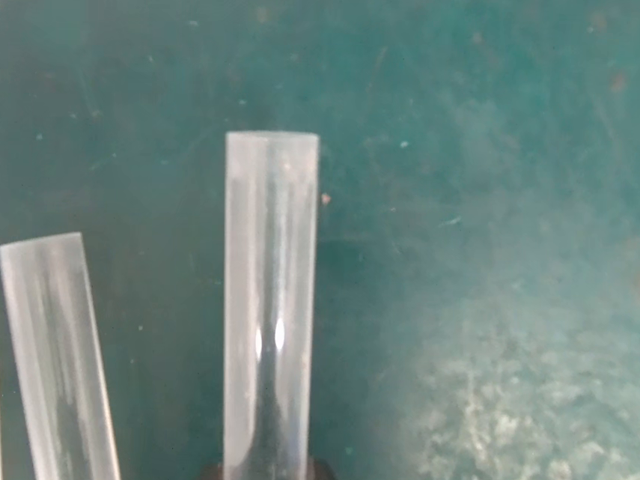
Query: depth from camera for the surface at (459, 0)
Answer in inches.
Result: 3.8in.
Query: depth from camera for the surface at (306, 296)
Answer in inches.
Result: 3.8in.
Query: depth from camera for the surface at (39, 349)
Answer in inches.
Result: 3.8in.
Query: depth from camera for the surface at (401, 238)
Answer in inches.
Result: 3.9in.
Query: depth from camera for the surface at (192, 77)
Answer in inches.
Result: 3.8in.
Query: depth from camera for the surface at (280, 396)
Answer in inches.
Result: 3.8in.
